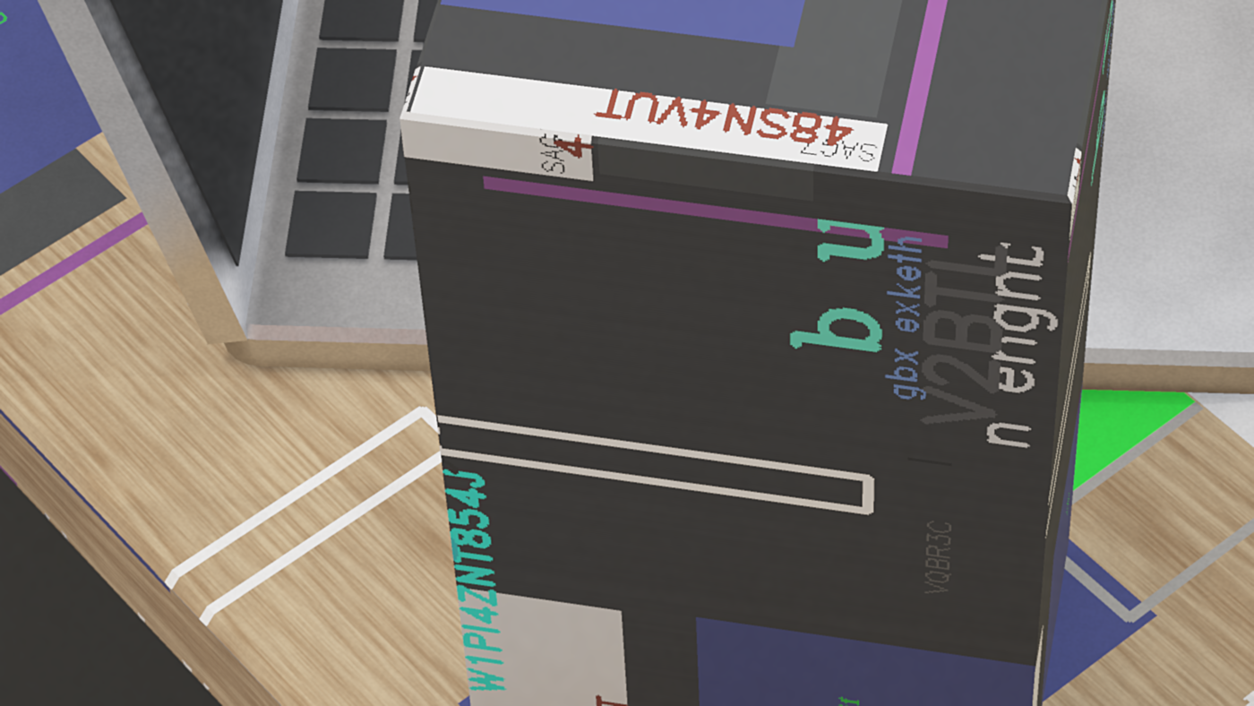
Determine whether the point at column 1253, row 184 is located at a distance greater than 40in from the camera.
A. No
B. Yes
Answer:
A. No
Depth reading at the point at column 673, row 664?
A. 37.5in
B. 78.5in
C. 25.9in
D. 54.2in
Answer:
C. 25.9in
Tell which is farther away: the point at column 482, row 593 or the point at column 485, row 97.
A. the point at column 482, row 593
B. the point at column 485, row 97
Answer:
A. the point at column 482, row 593
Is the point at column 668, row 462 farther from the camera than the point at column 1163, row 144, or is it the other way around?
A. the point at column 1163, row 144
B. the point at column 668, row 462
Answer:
A. the point at column 1163, row 144
